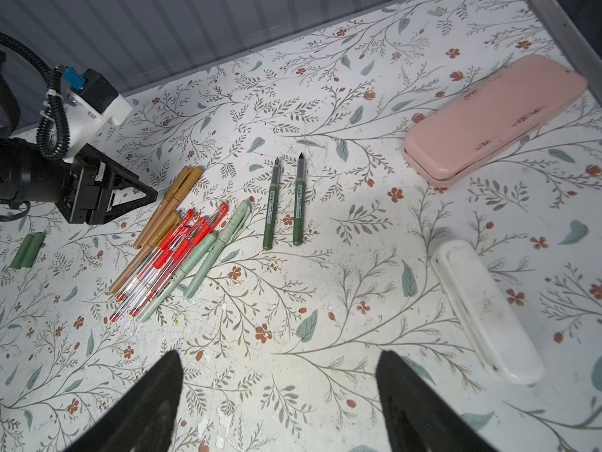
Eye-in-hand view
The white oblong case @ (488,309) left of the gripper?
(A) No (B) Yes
(A)
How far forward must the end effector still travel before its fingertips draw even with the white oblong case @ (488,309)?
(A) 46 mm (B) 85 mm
(B)
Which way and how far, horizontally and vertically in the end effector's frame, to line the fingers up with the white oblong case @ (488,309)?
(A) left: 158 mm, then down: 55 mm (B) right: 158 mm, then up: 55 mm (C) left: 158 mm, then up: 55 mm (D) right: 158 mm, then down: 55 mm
(D)
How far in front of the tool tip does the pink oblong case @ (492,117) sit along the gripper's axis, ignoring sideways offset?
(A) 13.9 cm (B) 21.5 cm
(B)
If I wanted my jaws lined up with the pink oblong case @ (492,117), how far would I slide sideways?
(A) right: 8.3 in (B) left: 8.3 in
(A)
